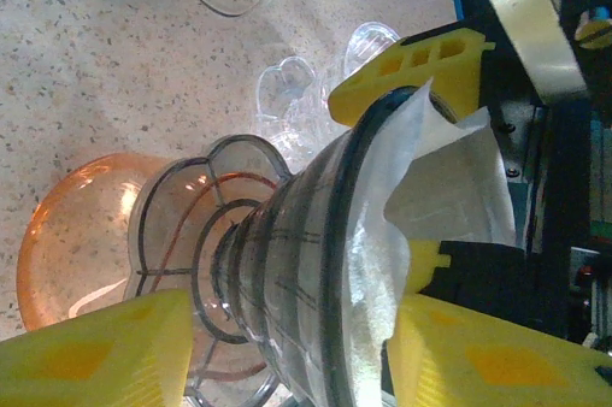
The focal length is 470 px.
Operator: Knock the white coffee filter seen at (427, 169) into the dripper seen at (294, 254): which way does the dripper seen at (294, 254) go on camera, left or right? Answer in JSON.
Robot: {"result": "left"}
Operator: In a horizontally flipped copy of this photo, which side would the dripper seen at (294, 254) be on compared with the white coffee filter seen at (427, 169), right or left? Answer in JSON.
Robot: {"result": "right"}
